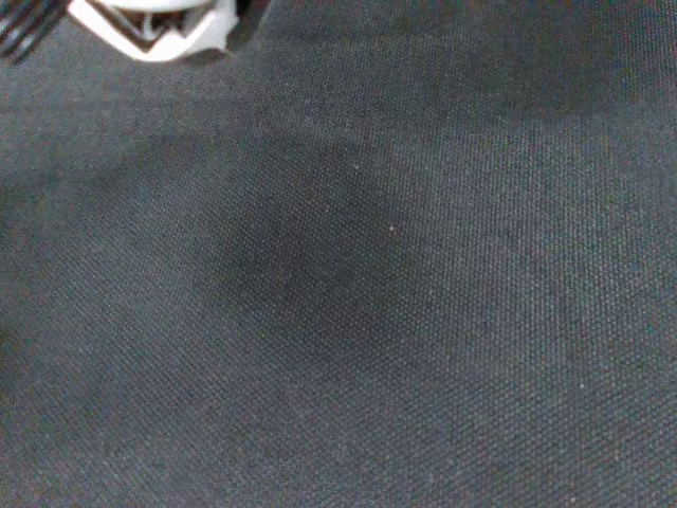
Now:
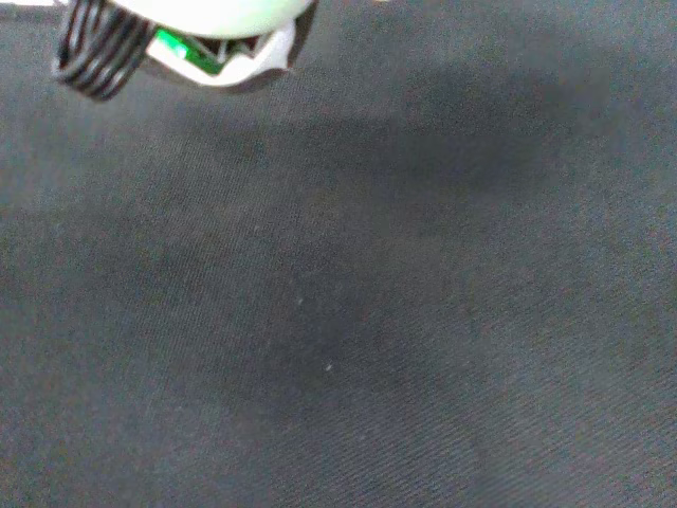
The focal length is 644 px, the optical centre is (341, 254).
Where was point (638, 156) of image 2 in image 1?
out of view
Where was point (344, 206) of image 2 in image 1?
[397, 68]
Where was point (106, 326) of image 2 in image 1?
[162, 203]
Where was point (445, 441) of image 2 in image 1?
[516, 292]
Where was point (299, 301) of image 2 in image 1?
[355, 166]
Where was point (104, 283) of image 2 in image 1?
[157, 162]
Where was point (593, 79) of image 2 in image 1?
out of view
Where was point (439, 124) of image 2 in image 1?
out of view
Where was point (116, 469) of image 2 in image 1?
[183, 334]
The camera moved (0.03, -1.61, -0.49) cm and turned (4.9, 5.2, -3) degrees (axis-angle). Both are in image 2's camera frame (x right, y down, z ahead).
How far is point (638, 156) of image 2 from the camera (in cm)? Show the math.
In image 1: out of view, so can't triangulate
Estimated depth ≈ 14.4 cm
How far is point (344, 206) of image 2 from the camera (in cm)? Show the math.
In image 1: (397, 68)
Lens distortion: small
Corrected for the turn = (397, 68) rotated by (-4.9, -5.2, 3) degrees = (346, 129)
Disparity in y = 129 − 206 = -77 px
Pixels from centre = 129 − 254 = -125 px
Depth = (focal length × move down − pixels from centre × move ahead) / disparity = (644 × (-1.61) − (-125) × (-0.49)) / (-77) = (-1036.84 − 61.25) / (-77) = -1098.09 / (-77) = 14.3 cm
